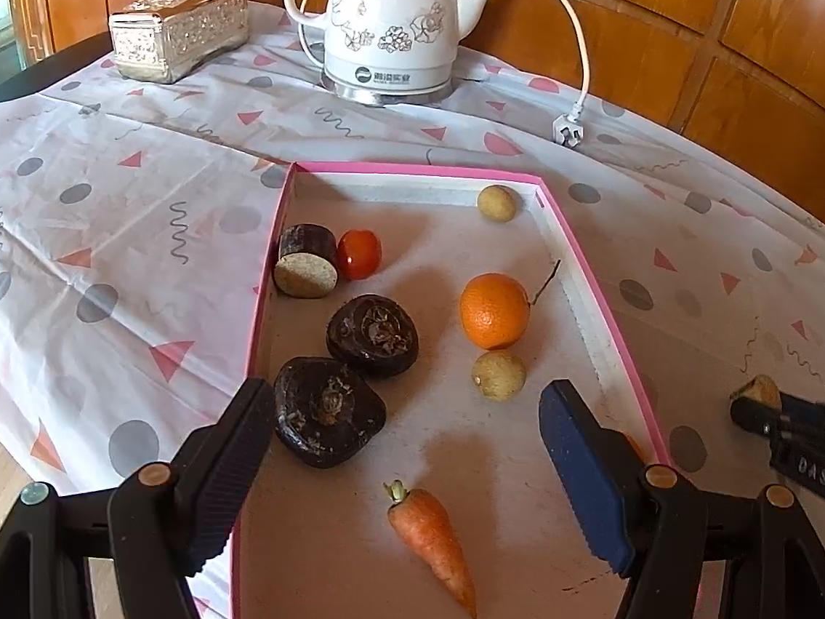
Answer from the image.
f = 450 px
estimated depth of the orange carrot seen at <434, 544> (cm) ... 14.7
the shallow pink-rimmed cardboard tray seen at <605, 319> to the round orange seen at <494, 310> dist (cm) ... 7.0
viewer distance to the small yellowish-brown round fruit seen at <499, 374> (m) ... 0.201
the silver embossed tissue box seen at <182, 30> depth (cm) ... 43.0
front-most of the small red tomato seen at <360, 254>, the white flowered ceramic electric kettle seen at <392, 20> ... small red tomato
